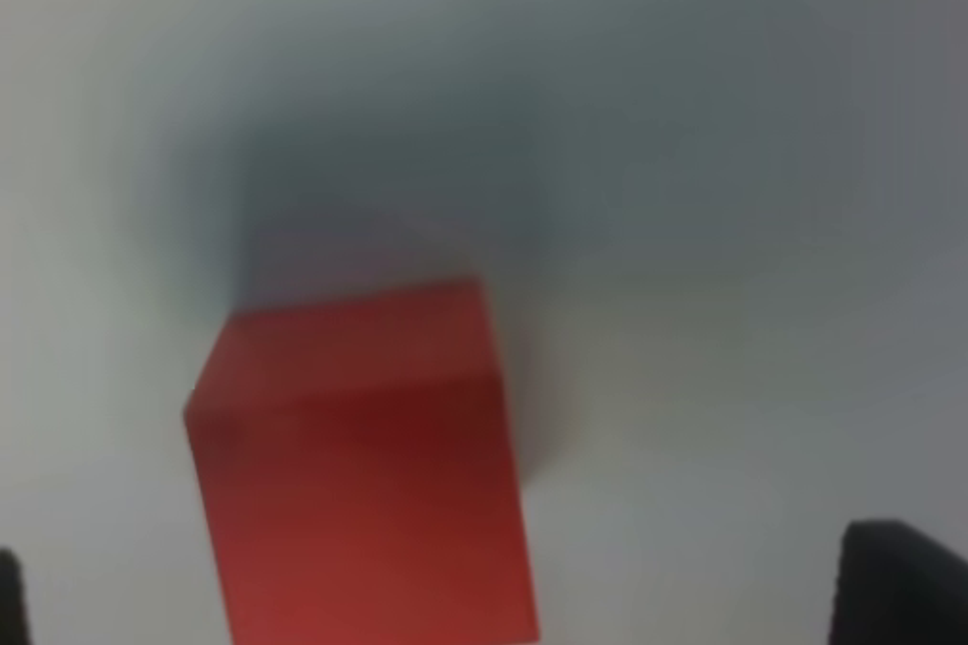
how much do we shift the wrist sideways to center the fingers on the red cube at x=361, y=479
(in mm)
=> Close to 4 millimetres to the left.
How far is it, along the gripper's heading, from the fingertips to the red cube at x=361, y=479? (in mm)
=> I'd say 30 millimetres.
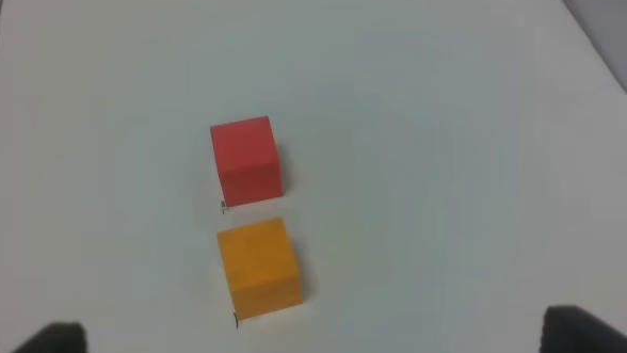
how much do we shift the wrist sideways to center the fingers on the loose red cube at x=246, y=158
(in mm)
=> Close to 20 millimetres to the left.
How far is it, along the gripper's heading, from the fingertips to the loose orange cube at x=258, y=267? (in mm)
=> I'd say 225 millimetres.
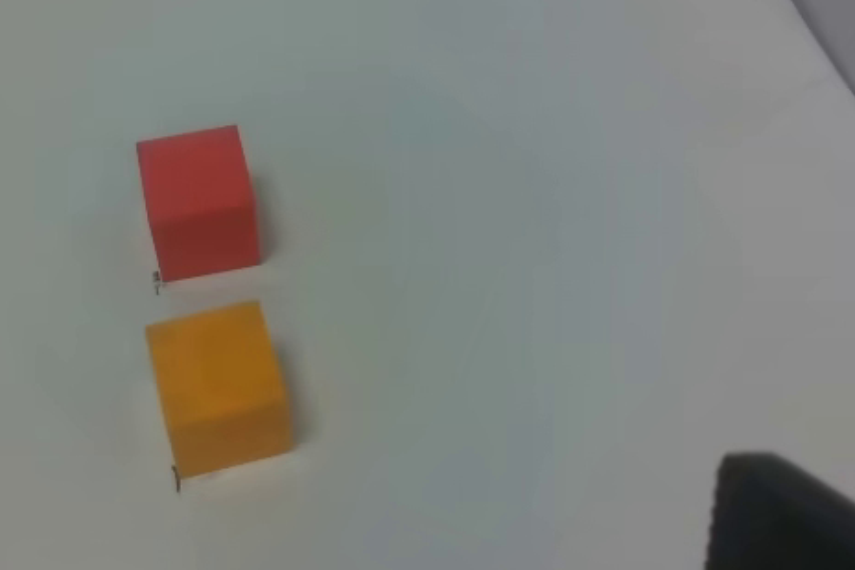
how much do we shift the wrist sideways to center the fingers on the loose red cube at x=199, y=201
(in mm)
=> Close to 22 millimetres to the left.
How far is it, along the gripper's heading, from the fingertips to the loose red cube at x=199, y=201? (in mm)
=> I'd say 291 millimetres.
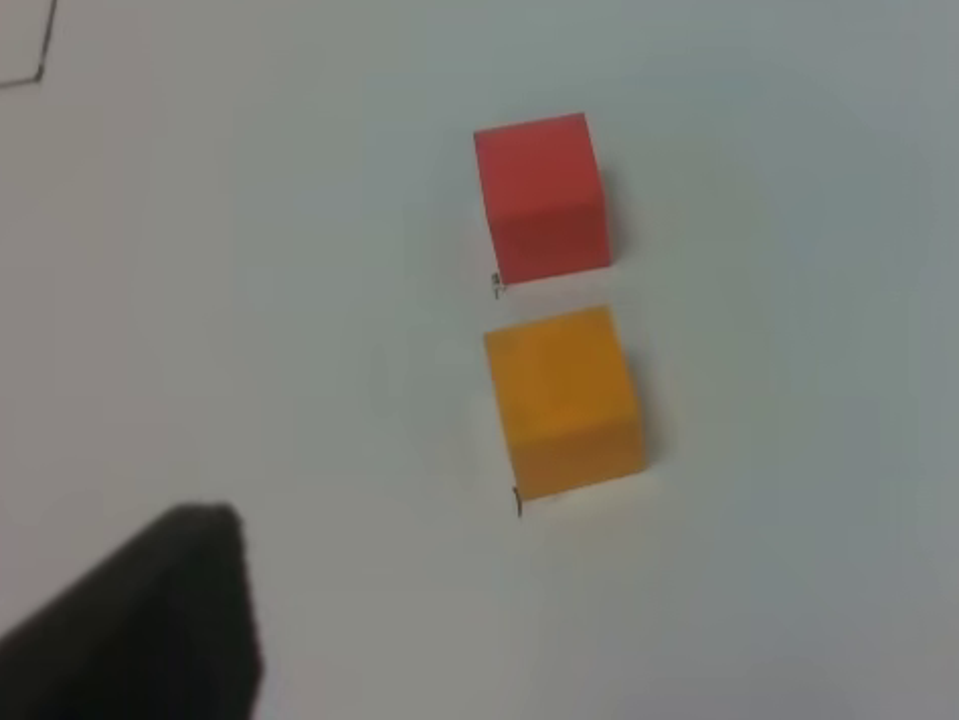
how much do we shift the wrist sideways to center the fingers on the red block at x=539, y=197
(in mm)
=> Close to 23 millimetres to the left.
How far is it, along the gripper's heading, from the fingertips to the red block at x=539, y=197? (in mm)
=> I'd say 291 millimetres.
